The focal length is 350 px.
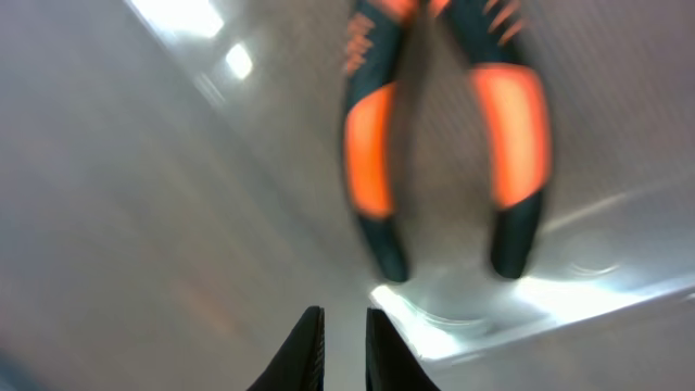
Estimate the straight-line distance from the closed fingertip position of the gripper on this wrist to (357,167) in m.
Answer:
0.043

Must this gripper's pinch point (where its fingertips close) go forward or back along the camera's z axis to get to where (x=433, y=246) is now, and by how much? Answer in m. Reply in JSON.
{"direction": "forward", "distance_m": 0.037}

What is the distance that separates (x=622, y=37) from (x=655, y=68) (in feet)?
0.040

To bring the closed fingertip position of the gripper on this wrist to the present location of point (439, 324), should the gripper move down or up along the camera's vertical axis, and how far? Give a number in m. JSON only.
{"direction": "down", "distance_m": 0.019}

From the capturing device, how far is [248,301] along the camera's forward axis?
0.571 feet

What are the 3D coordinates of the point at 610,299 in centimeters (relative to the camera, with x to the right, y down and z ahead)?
(9.3, 3.6, 12.1)

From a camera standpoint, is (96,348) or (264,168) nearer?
(264,168)

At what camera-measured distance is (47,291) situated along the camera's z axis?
22.5cm

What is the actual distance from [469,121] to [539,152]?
0.097 ft

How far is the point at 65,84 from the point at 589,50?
0.194m

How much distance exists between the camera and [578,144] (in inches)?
4.10

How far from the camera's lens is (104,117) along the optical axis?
0.498ft

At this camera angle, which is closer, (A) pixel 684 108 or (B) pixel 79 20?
(A) pixel 684 108

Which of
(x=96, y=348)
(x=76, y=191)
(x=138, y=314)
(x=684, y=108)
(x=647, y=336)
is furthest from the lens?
(x=96, y=348)

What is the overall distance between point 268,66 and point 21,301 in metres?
0.256

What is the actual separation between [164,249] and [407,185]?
127 millimetres

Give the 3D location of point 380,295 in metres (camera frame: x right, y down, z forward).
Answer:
(0.015, 0.043, 0.149)

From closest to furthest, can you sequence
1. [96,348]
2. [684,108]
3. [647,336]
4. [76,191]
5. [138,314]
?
1. [684,108]
2. [647,336]
3. [76,191]
4. [138,314]
5. [96,348]

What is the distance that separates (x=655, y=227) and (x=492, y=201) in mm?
48

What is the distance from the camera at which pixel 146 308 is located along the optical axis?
0.201m

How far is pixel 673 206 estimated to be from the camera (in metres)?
0.104

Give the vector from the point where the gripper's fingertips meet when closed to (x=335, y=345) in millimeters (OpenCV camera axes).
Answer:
(-4, 38, 75)

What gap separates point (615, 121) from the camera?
99mm

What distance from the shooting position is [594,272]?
119 millimetres

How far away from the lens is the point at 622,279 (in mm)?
117

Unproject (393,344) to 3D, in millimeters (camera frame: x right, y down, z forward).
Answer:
(10, 30, 71)
